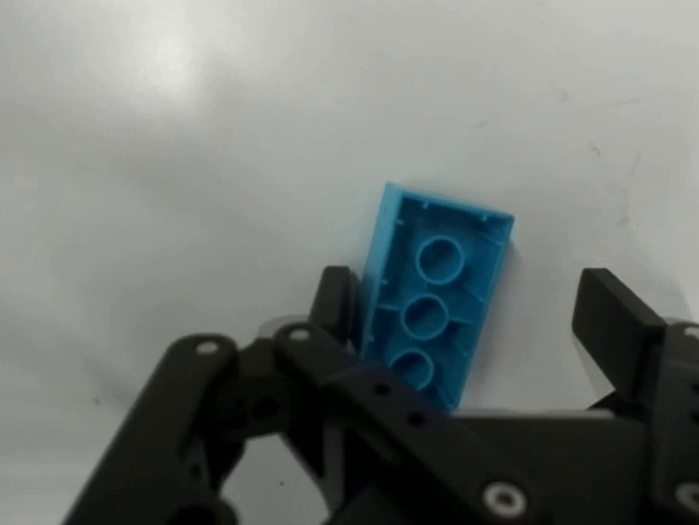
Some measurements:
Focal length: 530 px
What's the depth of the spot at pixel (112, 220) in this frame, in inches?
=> Its depth is about 6.0 inches.
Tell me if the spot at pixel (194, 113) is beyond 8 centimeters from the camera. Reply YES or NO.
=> YES
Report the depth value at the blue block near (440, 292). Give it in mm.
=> Maybe 151 millimeters.
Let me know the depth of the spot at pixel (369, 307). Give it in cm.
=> I'd say 14.6 centimeters.
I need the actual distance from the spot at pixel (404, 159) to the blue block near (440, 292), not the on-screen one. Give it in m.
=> About 0.040 meters.
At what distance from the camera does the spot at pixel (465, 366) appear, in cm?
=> The depth is 15.2 centimeters.
